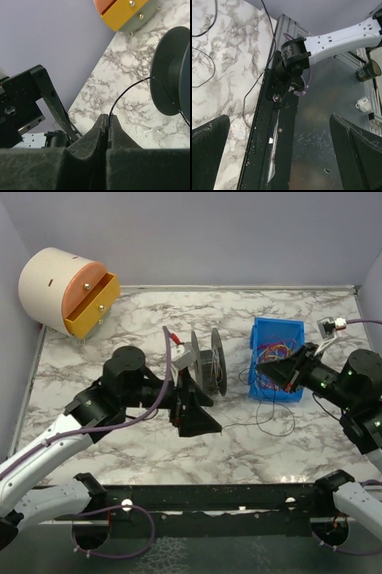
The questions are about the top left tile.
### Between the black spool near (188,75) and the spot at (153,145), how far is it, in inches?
~9.7 inches

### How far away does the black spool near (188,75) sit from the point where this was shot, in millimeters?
It's about 274 millimeters away.

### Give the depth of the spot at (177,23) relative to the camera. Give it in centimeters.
56.9 centimeters from the camera.

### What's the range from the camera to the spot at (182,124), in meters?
Around 0.413 meters.

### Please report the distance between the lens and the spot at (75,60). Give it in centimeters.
Maybe 84.7 centimeters.

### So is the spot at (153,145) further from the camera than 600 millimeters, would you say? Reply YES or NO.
NO.

